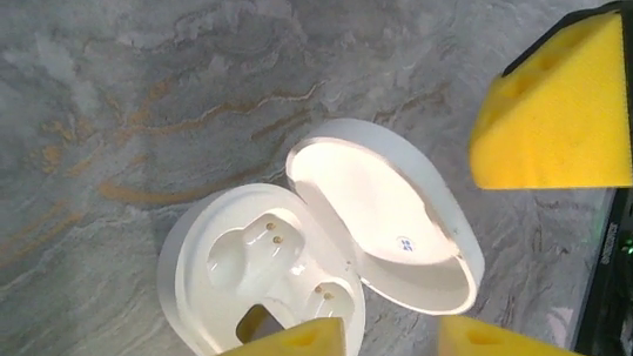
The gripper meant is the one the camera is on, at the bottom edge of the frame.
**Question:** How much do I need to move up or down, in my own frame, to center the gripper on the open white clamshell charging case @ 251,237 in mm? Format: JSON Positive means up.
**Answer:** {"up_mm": 11}

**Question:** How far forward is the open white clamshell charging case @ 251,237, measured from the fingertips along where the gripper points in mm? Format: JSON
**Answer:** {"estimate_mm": 20}

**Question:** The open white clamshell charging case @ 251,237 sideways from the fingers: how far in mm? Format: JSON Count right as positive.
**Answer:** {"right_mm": -31}

